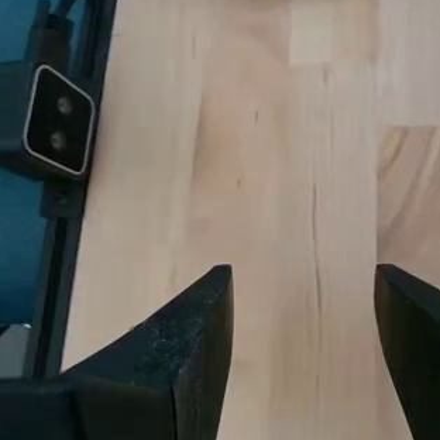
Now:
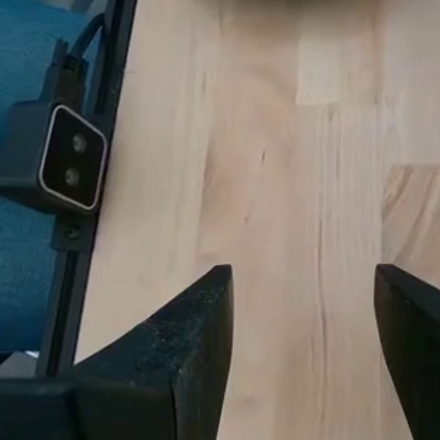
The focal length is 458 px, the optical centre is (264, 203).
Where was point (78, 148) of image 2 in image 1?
[64, 110]
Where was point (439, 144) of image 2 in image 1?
[437, 104]
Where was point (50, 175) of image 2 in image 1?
[35, 138]
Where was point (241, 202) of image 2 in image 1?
[234, 166]
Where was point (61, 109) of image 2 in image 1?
[44, 69]
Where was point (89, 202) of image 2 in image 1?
[78, 167]
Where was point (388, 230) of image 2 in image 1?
[384, 192]
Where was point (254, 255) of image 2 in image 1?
[247, 220]
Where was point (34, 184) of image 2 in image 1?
[19, 147]
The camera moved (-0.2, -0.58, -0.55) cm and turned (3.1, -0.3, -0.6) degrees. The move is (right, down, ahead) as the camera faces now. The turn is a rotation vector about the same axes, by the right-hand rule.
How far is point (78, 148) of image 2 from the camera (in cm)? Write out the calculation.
Match in image 1: (64, 110)
Lens distortion: small
With the camera's turn undone = (64, 110) rotated by (-3.1, 0.3, 0.6) degrees = (70, 134)
Shift in y = 134 − 148 = -14 px
Pixels from centre = 134 − 203 = -69 px
Depth = (focal length × move down − pixels from centre × move ahead) ÷ shift = (458 × (-0.58) − (-69) × (-0.55)) ÷ (-14) = (-265.64 − 37.95) ÷ (-14) = -303.59 ÷ (-14) = 21.7 cm
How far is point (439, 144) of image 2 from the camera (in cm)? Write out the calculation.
Match in image 1: (437, 104)
Lens distortion: small
With the camera's turn undone = (437, 104) rotated by (-3.1, 0.3, 0.6) degrees = (439, 131)
Shift in y = 131 − 144 = -13 px
Pixels from centre = 131 − 203 = -72 px
Depth = (focal length × move down − pixels from centre × move ahead) ÷ shift = (458 × (-0.58) − (-72) × (-0.55)) ÷ (-13) = (-265.64 − 39.6) ÷ (-13) = -305.24 ÷ (-13) = 23.5 cm
